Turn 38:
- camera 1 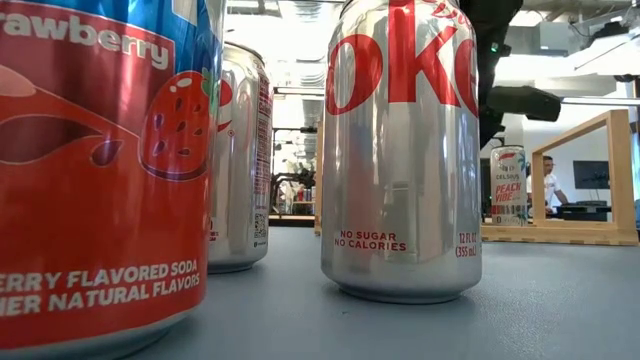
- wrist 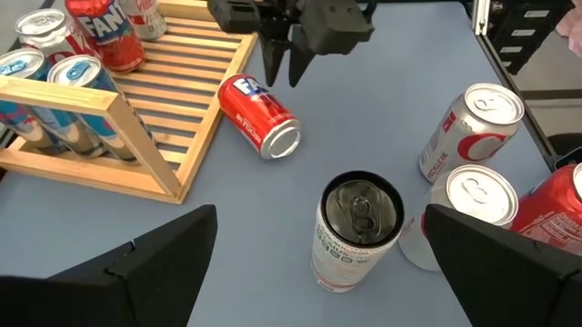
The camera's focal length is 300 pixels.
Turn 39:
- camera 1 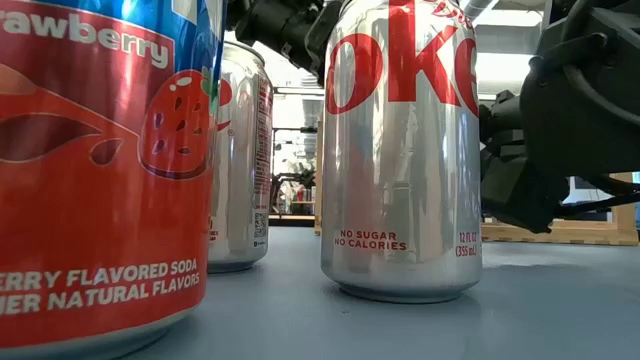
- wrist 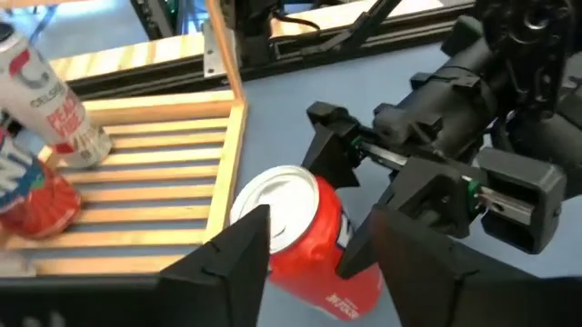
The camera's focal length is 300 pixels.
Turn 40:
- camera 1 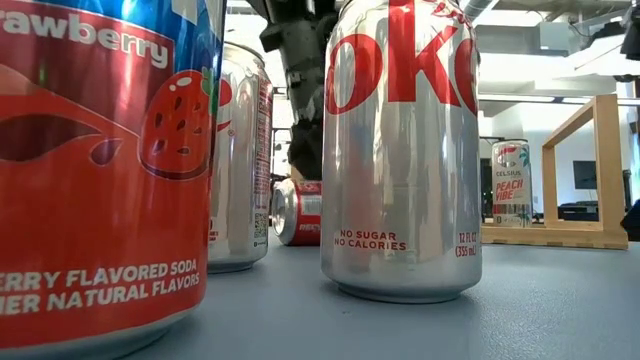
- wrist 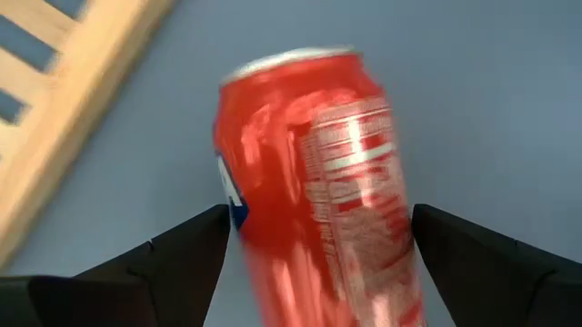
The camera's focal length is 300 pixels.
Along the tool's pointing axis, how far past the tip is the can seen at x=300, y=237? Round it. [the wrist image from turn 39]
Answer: Roughly 1 inch
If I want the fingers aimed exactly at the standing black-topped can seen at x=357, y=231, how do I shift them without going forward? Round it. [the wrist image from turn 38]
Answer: Right by 1 inch, then down by 2 inches
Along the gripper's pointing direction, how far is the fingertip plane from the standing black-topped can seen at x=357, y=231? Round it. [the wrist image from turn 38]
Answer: Roughly 3 inches
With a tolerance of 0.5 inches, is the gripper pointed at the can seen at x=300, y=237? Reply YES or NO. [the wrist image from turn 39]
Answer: NO
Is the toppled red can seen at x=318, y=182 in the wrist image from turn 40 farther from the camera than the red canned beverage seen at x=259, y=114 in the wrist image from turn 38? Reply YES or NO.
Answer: NO
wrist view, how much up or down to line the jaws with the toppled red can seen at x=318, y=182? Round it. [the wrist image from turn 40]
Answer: Up by 1 inch
